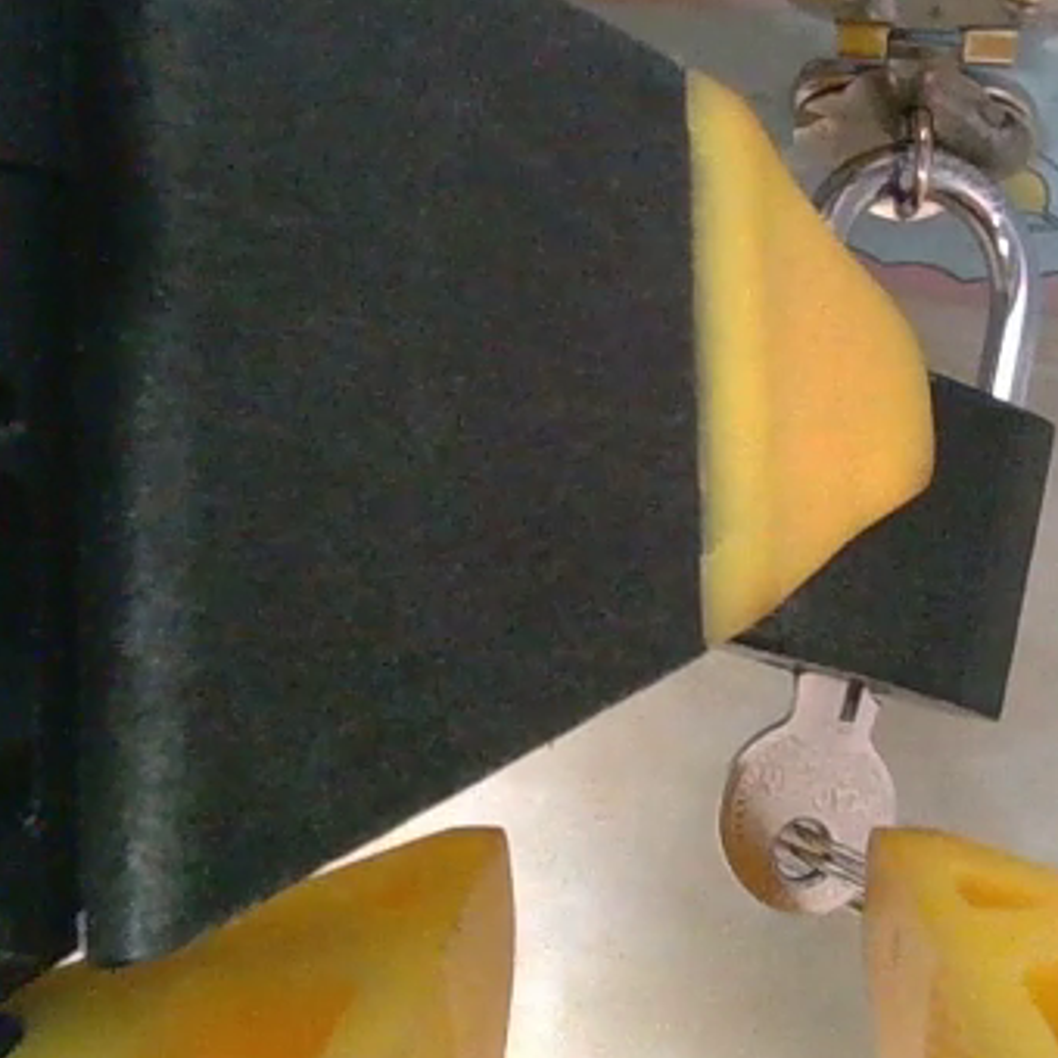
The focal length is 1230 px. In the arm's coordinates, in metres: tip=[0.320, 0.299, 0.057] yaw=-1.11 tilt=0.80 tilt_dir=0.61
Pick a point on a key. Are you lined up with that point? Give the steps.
Key: pixel (801, 813)
Spot straight below the gripper: (750, 880)
Offset right in the image ≈ 0.008 m
Offset up in the image ≈ 0.006 m
Image right, in the arm's axes = (cos(yaw), sin(yaw)) = (cos(-1.11), sin(-1.11)) = (0.445, -0.896)
Image up, in the arm's axes = (-sin(yaw), cos(yaw)) = (0.896, 0.445)
Move = offset right × image right + offset up × image up = 0.008 × (0.445, -0.896) + 0.006 × (0.896, 0.445) = (0.009, -0.004) m
New position = tip + move = (0.320, 0.299) + (0.009, -0.004) = (0.329, 0.295) m
Length of the move = √(0.009² + (-0.004)²) = 0.010 m
Lined up (within 0.02 m)? 0.010 < 0.02, so yes
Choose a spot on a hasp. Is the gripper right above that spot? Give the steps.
Hasp: pixel (931, 4)
Spot straight below the gripper: (750, 880)
Offset right in the image ≈ 0.022 m
Offset up in the image ≈ 0.068 m
Image right, in the arm's axes = (cos(yaw), sin(yaw)) = (cos(-1.11), sin(-1.11)) = (0.445, -0.896)
Image up, in the arm's axes = (-sin(yaw), cos(yaw)) = (0.896, 0.445)
Move = offset right × image right + offset up × image up = 0.022 × (0.445, -0.896) + 0.068 × (0.896, 0.445) = (0.071, 0.011) m
New position = tip + move = (0.320, 0.299) + (0.071, 0.011) = (0.391, 0.310) m
Length of the move = √(0.071² + 0.011²) = 0.072 m
Lined up (within 0.02 m)? 0.072 ≥ 0.02, so no
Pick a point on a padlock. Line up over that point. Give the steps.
Padlock: pixel (947, 571)
Spot straight below the gripper: (750, 880)
Offset right in the image ≈ 0.021 m
Offset up in the image ≈ 0.026 m
Image right, in the arm's axes = (cos(yaw), sin(yaw)) = (cos(-1.11), sin(-1.11)) = (0.445, -0.896)
Image up, in the arm's axes = (-sin(yaw), cos(yaw)) = (0.896, 0.445)
Move = offset right × image right + offset up × image up = 0.021 × (0.445, -0.896) + 0.026 × (0.896, 0.445) = (0.033, -0.007) m
New position = tip + move = (0.320, 0.299) + (0.033, -0.007) = (0.353, 0.292) m
Length of the move = √(0.033² + (-0.007)²) = 0.034 m
Already lined up (within 0.02 m)? 0.034 ≥ 0.02, so no
